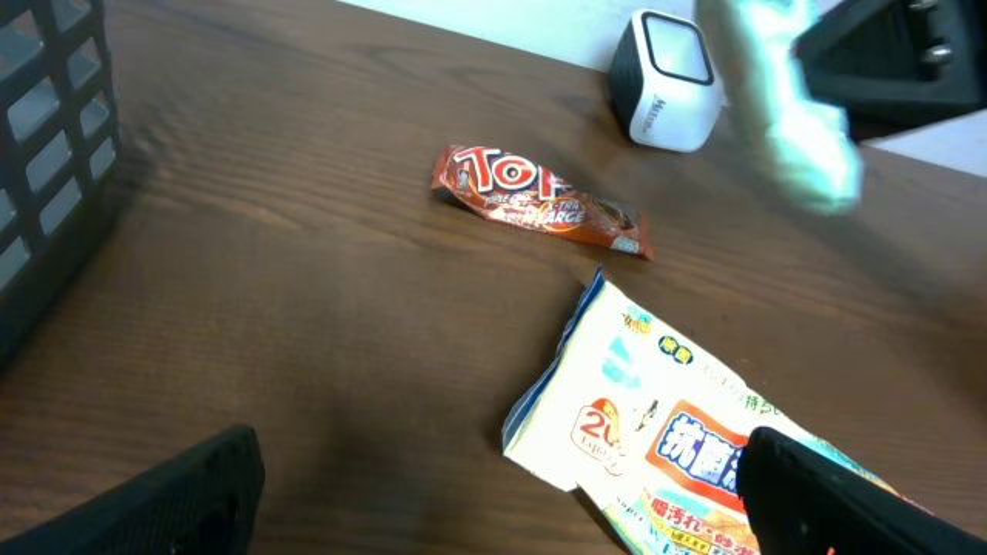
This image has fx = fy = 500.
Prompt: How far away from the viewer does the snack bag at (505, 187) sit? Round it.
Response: It's roughly 34 centimeters from the lens.

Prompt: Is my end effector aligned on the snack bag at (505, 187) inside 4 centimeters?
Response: yes

